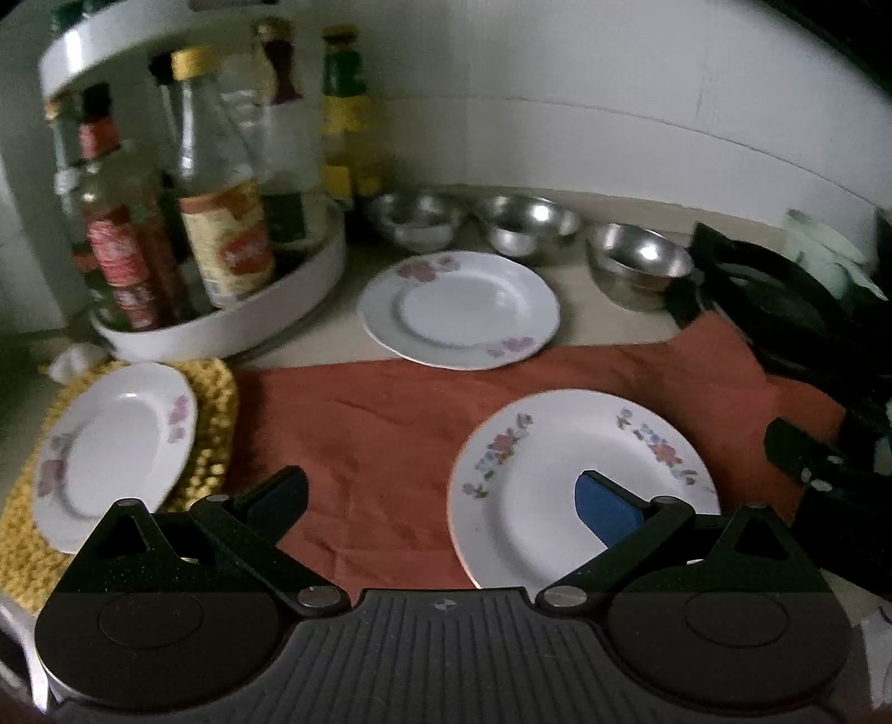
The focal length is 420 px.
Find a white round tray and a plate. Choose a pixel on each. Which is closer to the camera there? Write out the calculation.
White round tray: pixel (224, 333), depth ≈ 30.1 cm
Plate: pixel (456, 310), depth ≈ 36.8 cm
Compare the depths: 30.1 < 36.8
Answer: white round tray
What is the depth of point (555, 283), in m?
0.417
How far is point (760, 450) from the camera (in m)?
0.229
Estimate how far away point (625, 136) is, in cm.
45.1
